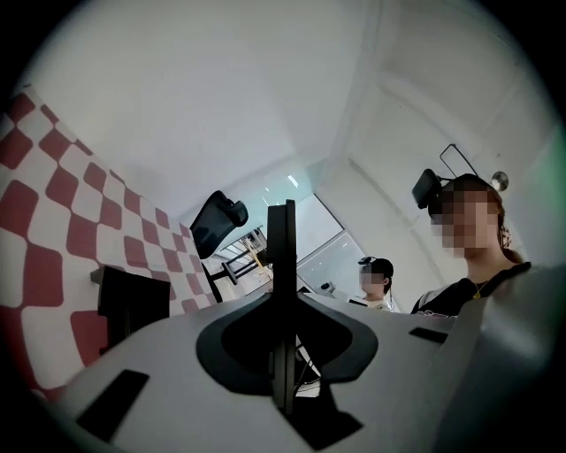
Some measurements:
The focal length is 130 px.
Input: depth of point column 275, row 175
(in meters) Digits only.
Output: 1.62
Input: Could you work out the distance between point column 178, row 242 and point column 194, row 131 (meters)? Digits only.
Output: 0.80
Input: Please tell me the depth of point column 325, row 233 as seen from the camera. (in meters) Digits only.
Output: 2.58
